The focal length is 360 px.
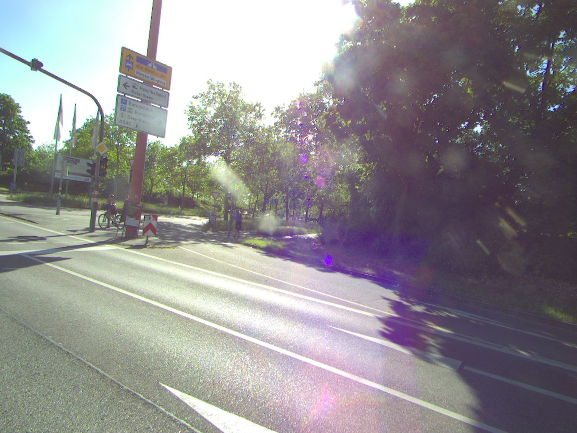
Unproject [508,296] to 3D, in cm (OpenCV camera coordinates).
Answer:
(656, 228, 1019)

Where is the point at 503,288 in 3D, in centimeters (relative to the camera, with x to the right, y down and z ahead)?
(685, 221, 1088)

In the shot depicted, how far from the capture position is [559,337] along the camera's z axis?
684 cm

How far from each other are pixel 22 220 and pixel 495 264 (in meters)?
19.9

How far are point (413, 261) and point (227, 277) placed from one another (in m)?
8.41

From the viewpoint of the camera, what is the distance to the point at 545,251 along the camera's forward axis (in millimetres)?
11411

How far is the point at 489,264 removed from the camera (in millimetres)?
11787

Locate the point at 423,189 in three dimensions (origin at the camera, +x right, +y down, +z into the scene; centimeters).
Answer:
(649, -122, 1677)

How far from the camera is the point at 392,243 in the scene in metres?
15.1

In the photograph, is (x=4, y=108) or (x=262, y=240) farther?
(x=4, y=108)

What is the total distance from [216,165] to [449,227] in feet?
110

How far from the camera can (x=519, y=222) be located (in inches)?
566

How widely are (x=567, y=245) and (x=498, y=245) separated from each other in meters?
3.43

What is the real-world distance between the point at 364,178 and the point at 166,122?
9.05 m

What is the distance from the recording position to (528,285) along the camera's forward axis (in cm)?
1098

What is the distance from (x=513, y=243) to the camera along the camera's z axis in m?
12.3

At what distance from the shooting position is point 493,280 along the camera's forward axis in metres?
11.4

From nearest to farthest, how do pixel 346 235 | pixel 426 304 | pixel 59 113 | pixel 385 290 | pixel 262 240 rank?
pixel 426 304, pixel 385 290, pixel 346 235, pixel 262 240, pixel 59 113

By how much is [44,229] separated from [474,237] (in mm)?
16722

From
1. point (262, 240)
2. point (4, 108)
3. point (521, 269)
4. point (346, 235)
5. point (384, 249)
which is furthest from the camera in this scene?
point (4, 108)

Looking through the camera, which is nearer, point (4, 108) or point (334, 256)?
point (334, 256)

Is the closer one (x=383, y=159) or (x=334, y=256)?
(x=383, y=159)

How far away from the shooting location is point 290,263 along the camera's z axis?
1347 centimetres
